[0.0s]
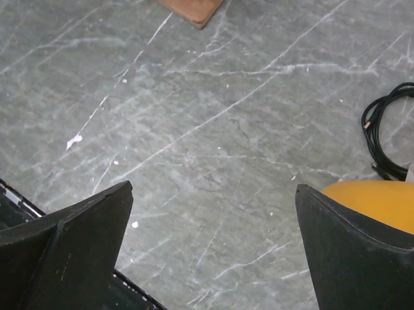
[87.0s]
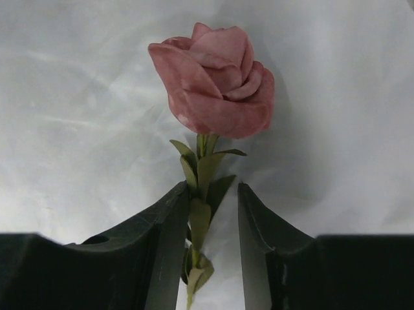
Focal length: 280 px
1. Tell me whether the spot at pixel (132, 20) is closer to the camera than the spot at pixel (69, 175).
Yes.
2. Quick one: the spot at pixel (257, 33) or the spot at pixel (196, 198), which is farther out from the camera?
The spot at pixel (196, 198).
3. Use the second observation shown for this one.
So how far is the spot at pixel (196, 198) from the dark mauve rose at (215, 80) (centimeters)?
About 6.6 centimeters.
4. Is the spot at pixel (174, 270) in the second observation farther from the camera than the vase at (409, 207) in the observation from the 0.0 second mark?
No.
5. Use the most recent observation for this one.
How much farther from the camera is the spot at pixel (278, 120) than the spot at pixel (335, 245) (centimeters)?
About 10.1 centimeters.
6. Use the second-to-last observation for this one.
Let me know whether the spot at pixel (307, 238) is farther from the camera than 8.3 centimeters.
Yes.
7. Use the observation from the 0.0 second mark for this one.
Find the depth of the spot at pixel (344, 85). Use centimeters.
About 45.8 centimeters.
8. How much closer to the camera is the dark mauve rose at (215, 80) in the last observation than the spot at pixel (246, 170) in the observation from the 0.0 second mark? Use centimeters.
35.2 centimeters.
